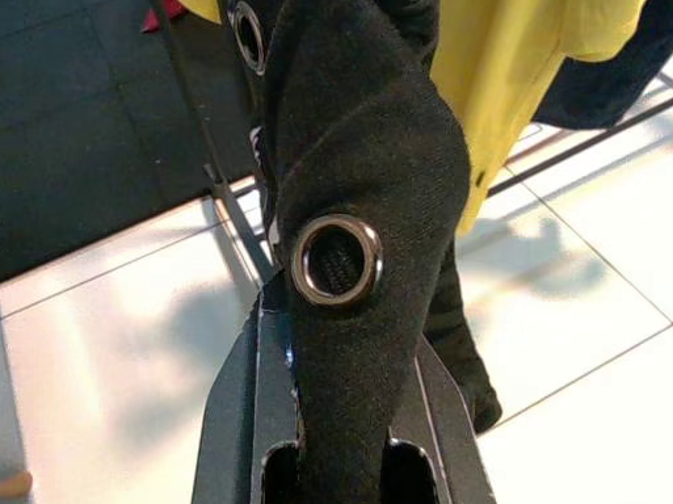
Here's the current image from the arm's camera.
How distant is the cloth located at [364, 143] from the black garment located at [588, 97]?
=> distance from the black garment located at [588, 97] to the cloth located at [364, 143] is roughly 66.7 cm
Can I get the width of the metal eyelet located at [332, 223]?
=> The metal eyelet located at [332, 223] measures 1.2 cm across.
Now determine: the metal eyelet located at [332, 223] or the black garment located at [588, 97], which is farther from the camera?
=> Comparing how far the metal eyelet located at [332, 223] and the black garment located at [588, 97] are from the camera, the farther is the black garment.
